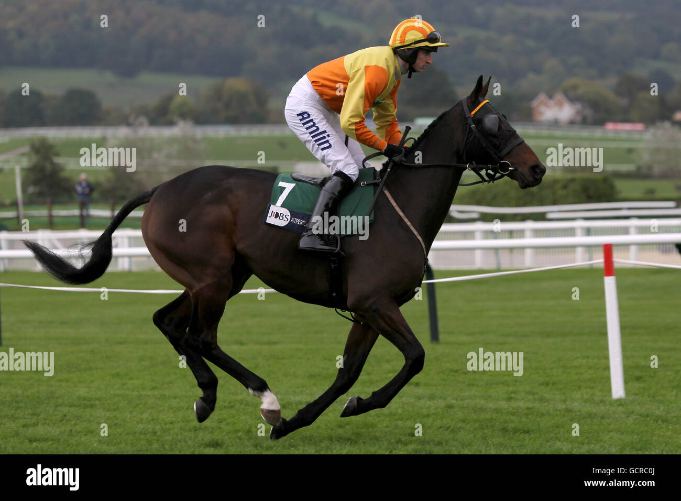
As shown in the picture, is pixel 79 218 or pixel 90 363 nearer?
pixel 90 363

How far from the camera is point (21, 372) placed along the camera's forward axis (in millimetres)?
6773

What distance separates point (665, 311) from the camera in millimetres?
9930

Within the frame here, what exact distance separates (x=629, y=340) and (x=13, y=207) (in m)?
23.7

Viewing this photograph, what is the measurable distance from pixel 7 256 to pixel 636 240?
560 centimetres

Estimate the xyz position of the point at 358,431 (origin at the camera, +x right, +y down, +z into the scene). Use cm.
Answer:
(10, 102, 481)

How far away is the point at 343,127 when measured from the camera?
4.39 metres

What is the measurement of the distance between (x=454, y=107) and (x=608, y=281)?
186 cm

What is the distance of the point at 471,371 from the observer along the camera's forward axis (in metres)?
6.66

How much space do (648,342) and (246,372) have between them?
4.75m

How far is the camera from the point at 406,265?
438 cm

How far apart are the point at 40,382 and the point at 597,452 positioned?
13.4 ft

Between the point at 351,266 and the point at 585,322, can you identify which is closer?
the point at 351,266

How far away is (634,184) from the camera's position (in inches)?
1779

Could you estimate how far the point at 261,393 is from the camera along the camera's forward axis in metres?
4.42

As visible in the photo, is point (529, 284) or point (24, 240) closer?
point (24, 240)

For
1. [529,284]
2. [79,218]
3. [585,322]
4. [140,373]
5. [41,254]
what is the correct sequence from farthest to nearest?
[79,218] → [529,284] → [585,322] → [140,373] → [41,254]

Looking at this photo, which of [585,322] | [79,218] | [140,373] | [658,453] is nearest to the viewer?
[658,453]

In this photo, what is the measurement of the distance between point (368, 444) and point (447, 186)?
144cm

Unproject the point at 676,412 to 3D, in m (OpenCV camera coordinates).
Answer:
(2.03, 0.98, 5.16)

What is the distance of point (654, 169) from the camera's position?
47.1 metres

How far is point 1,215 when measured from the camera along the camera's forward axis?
26.2 meters

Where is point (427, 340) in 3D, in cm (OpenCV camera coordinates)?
(83, 87, 822)
